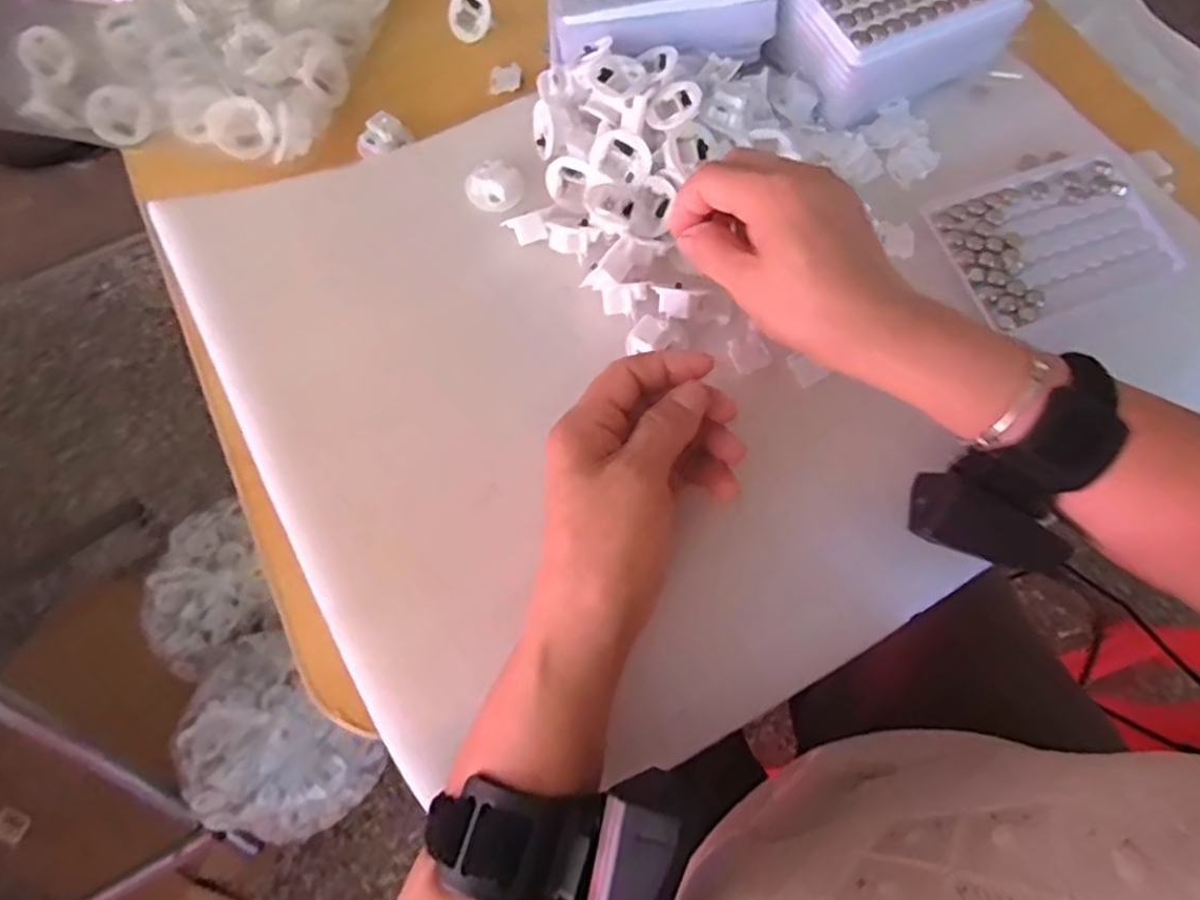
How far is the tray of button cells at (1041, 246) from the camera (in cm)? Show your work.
Edges: (960, 279), (1146, 203)
Actual size ≈ 11.6 cm
Size in the image = √((1146 − 960)² + (279 − 203)²) = 201 px
Focal length ≈ 720 px
Distance from the camera = focal length × actual size / size in the image = 720 × 11.6 / 201 = 41.6 cm
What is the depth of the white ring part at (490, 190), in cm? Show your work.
Edges: (464, 187), (524, 187)
Actual size ≈ 3.4 cm
Size in the image = 524 − 464 = 60 px
Distance from the camera = focal length × actual size / size in the image = 720 × 3.4 / 60 = 40.8 cm
